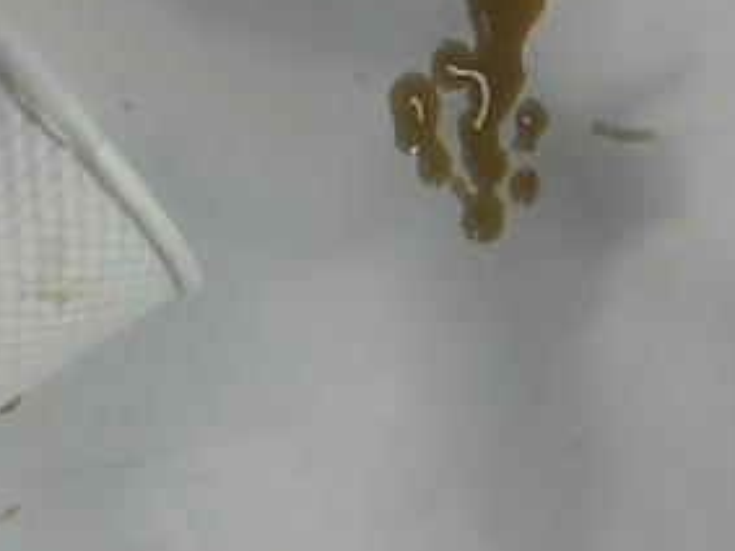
the spot at (284,424) / the spot at (102,466) distance (mm): 41
distance camera to the spot at (102,466) (mm): 272
lens-to-spot at (536,53) distance (mm): 304
viewer distance to the spot at (479,549) (mm): 321
real distance the spot at (305,440) to the spot at (479,549) (mm): 56
the spot at (305,440) distance from viewpoint (mm): 295
